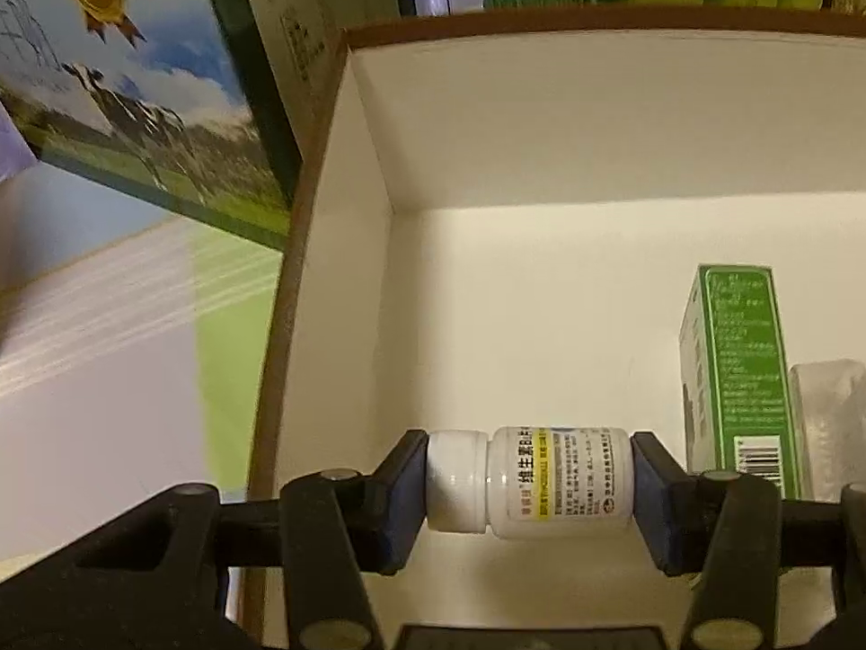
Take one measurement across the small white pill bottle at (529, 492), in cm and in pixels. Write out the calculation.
Real span ~ 2.4 cm
Edges: (529, 426), (529, 538)
Span in the image = 538 - 426 = 112 px
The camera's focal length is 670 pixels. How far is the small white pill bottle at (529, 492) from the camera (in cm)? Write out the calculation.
Depth = focal length * real span / span in the image = 670 * 2.4 / 112 = 14.4 cm
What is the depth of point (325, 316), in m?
0.211
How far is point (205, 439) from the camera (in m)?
0.272
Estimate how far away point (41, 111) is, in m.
0.319
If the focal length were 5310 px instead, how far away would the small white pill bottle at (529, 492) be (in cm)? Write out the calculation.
Depth = focal length * real span / span in the image = 5310 * 2.4 / 112 = 113.8 cm
